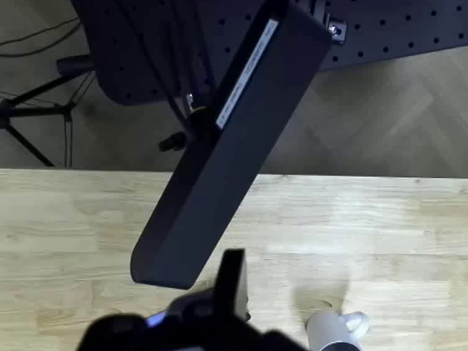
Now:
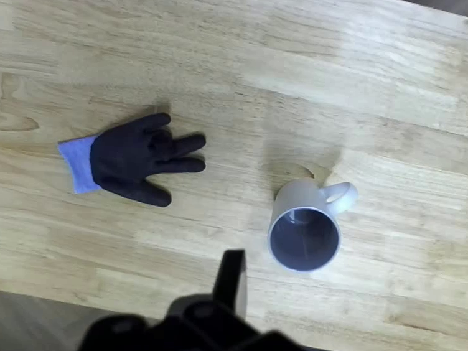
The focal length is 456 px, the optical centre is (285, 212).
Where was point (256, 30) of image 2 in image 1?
[271, 215]
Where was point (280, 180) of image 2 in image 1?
[308, 313]
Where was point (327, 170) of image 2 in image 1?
[340, 299]
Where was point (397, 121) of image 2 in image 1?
[384, 254]
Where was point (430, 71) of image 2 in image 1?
[400, 217]
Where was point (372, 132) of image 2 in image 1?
[368, 265]
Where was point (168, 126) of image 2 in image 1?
hidden
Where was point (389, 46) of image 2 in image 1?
[367, 206]
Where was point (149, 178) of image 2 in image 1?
hidden
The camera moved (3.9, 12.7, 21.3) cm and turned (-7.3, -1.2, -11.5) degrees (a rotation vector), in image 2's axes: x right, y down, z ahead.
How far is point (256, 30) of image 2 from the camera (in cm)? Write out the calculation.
Match in image 1: (271, 215)
Lens distortion: small
Corrected for the turn = (271, 215) rotated by (7.3, 1.2, 11.5) degrees = (286, 155)
Parallax in y = 155 - 30 = 125 px
Pixels from centre = 155 - 212 = -57 px
Depth = (focal length * move down - pixels from centre * move ahead) / parallax = (456 * 12.7 - (-57) * 21.3) / 125 = (5791.2 - (-1214.1)) / 125 = 7005.3 / 125 = 56.0 cm
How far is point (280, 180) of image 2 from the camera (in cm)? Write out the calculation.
Match in image 1: (308, 313)
Lens distortion: small
Corrected for the turn = (308, 313) rotated by (7.3, 1.2, 11.5) degrees = (303, 257)
Parallax in y = 257 - 180 = 77 px
Pixels from centre = 257 - 212 = 45 px
Depth = (focal length * move down - pixels from centre * move ahead) / parallax = (456 * 12.7 - 45 * 21.3) / 77 = (5791.2 - 958.5) / 77 = 4832.7 / 77 = 62.8 cm
